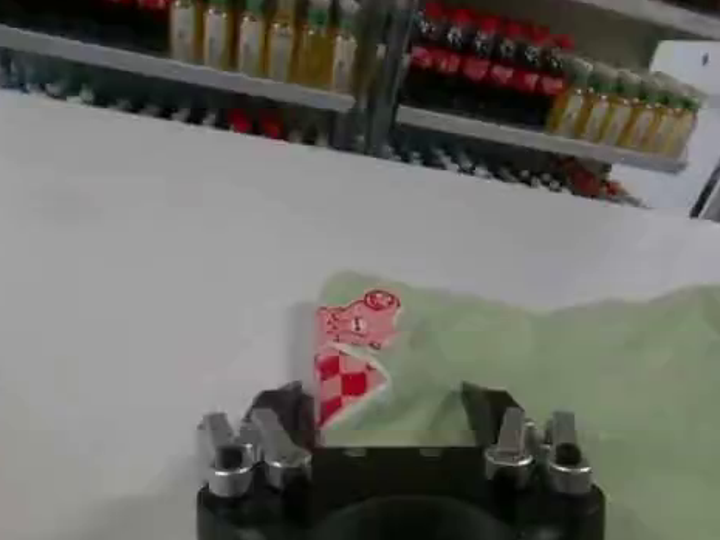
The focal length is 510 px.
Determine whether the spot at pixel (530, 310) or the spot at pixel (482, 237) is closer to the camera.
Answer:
The spot at pixel (530, 310).
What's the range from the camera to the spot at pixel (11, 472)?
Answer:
6.9 inches.
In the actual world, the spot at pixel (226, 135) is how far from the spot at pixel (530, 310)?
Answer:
14.1 inches.
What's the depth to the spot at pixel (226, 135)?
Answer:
21.2 inches.
